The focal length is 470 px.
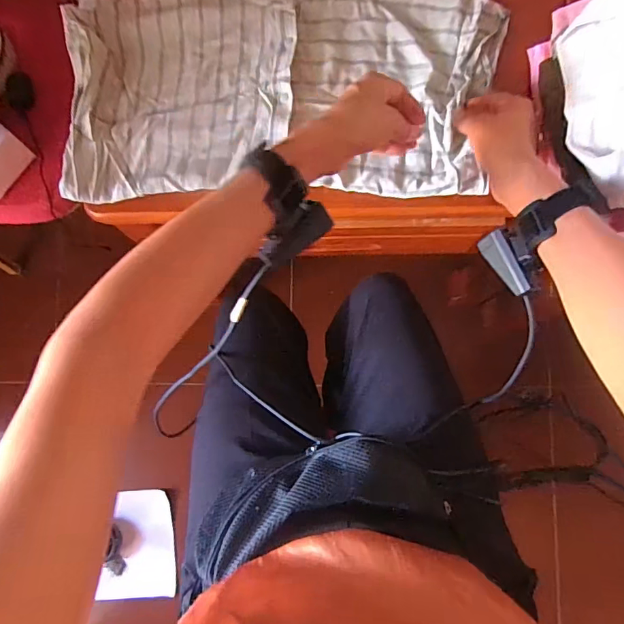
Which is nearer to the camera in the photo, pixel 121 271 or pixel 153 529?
pixel 121 271

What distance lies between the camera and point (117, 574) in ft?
3.208

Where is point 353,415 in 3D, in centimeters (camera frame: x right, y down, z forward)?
(5.3, 13.8, 59.8)

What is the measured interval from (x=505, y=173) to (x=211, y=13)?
41.7 centimetres

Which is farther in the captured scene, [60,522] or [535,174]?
[535,174]

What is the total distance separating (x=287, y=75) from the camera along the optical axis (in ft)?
1.877

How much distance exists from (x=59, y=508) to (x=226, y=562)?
26.6 centimetres

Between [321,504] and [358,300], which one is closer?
[321,504]

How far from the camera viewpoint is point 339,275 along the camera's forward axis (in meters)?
1.145

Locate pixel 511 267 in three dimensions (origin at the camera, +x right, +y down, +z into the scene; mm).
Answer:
(187, -39, 454)

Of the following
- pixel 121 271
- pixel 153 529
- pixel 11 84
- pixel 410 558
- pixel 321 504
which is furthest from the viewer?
pixel 153 529

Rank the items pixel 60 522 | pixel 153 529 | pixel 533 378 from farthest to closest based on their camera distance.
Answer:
pixel 153 529 > pixel 533 378 > pixel 60 522

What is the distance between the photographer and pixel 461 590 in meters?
0.292

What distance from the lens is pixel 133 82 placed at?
0.597 metres

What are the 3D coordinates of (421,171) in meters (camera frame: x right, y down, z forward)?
(0.123, -0.156, 0.555)

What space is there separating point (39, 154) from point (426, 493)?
74.5cm

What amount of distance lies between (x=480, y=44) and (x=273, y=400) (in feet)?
1.592

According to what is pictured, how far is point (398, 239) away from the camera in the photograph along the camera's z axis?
0.667m

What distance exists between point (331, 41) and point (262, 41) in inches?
3.28

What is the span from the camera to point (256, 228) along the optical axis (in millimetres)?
373

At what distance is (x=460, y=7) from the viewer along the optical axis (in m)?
0.584

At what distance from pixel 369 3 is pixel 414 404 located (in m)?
0.487

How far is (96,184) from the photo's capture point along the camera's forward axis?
568 mm
